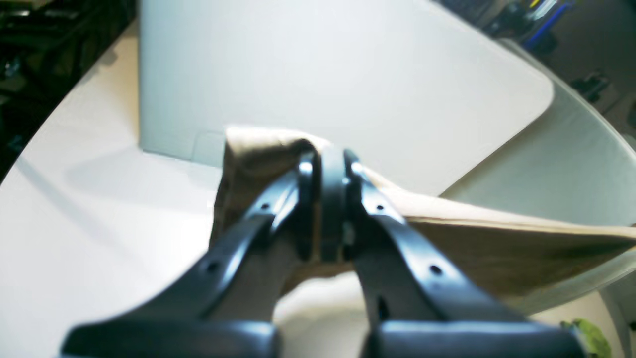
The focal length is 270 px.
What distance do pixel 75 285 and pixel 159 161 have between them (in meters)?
0.257

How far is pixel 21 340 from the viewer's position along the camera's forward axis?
31.6 centimetres

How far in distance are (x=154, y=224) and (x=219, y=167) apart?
0.180 metres

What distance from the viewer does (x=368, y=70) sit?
1.527ft

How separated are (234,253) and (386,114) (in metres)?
0.511

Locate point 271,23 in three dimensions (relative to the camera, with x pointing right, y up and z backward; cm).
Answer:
(-7.8, 23.8, -40.4)

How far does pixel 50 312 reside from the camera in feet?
1.127

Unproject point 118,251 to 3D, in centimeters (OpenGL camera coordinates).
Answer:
(-32.0, -10.9, -41.8)

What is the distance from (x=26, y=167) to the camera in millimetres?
439

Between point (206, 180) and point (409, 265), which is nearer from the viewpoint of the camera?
point (409, 265)

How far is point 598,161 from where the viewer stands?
547mm

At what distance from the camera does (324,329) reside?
485mm

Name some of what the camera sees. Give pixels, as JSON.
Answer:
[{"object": "t-shirt", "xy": [496, 243]}]

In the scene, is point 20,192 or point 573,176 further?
point 573,176

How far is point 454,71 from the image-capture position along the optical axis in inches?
18.97

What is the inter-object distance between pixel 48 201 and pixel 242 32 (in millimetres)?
407

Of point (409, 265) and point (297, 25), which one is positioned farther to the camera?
point (297, 25)

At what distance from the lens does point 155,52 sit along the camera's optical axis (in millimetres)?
422
